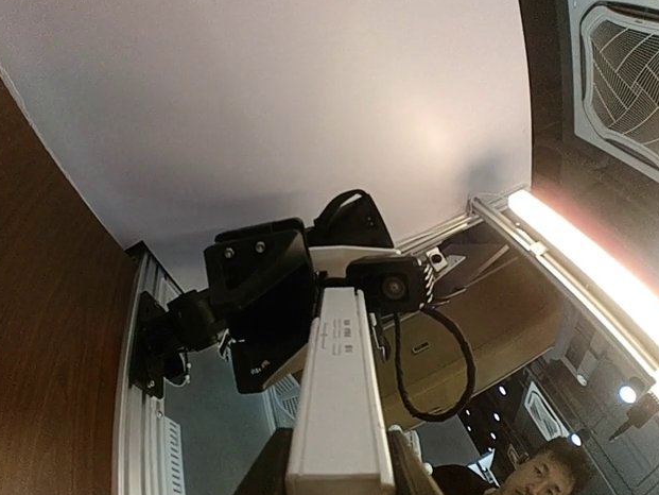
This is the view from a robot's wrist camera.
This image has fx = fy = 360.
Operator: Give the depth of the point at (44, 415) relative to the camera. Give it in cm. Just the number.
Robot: 25.7
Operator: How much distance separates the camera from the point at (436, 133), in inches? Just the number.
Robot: 27.8
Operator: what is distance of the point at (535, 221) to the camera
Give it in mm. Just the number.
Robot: 683
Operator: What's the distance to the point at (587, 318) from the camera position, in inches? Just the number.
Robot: 20.9
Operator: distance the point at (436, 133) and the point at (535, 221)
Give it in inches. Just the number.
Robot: 11.2
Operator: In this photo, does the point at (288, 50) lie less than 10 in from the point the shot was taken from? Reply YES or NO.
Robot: NO
